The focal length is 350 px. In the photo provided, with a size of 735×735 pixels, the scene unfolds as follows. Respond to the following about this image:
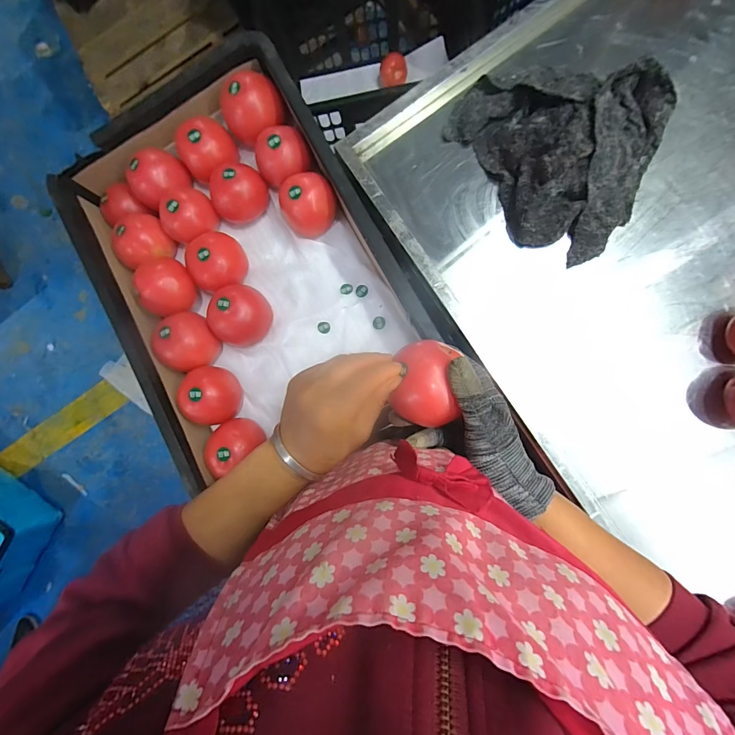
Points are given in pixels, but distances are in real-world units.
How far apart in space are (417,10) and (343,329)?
989 mm

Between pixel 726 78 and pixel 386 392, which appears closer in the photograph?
pixel 386 392

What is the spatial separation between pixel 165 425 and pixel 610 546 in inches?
17.55

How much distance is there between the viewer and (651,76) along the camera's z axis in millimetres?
387

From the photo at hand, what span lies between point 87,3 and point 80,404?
1.479 metres

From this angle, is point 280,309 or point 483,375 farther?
point 280,309

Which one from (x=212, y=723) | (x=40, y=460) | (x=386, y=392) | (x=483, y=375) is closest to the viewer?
(x=212, y=723)

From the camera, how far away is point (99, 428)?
1361mm

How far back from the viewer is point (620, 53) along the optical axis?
0.438m

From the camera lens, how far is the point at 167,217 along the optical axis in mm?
444

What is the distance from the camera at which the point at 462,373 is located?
0.276m

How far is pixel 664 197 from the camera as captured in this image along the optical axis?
0.421 metres

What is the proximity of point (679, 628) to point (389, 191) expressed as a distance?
495mm

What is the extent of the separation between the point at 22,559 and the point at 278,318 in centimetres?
156.6

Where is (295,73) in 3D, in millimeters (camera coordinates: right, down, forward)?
(-207, -839, 1002)

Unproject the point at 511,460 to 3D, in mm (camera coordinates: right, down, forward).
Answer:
(110, 71, 269)

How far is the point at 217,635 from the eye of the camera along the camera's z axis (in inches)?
6.53

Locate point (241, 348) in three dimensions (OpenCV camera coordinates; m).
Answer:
(-0.170, -0.026, 0.474)

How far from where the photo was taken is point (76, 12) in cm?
129.4

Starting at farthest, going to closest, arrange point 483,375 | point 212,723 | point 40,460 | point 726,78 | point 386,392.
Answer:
point 40,460, point 726,78, point 483,375, point 386,392, point 212,723

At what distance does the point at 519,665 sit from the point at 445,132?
527 millimetres

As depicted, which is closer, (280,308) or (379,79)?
(280,308)

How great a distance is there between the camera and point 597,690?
5.31 inches
